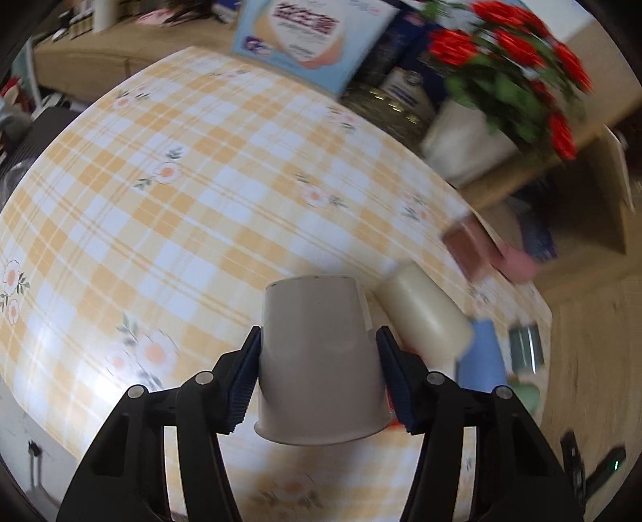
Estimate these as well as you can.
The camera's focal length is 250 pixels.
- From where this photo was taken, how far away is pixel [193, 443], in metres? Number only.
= 0.044
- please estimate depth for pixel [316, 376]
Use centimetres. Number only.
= 8.5
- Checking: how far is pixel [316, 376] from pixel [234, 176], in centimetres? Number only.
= 22.6
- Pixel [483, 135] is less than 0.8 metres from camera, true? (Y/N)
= Y
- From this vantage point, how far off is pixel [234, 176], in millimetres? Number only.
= 241
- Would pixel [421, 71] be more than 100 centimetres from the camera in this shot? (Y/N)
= N
